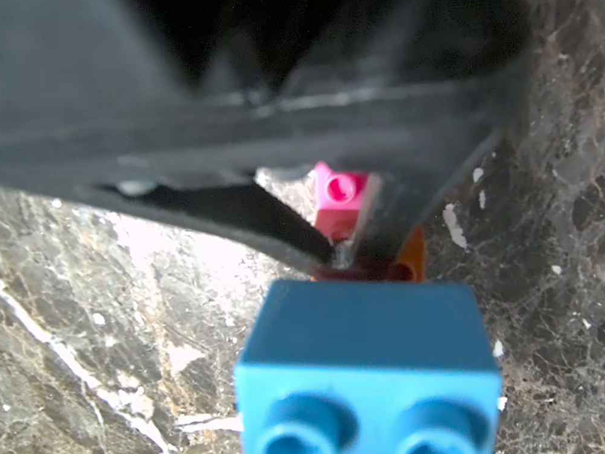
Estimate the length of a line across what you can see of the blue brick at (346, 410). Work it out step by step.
Real size ~ 3.2 cm
Opposite edges: (238, 410), (501, 410)
Size in the image = 501 - 238 = 263 px
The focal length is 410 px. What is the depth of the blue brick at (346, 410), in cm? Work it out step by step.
Distance = focal length * real size / size in the image = 410 * 3.2 / 263 = 5.0 cm
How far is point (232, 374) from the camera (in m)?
0.177
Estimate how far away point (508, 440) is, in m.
0.192
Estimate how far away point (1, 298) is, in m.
0.162
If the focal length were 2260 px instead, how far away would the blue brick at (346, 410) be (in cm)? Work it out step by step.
Distance = focal length * real size / size in the image = 2260 * 3.2 / 263 = 27.5 cm
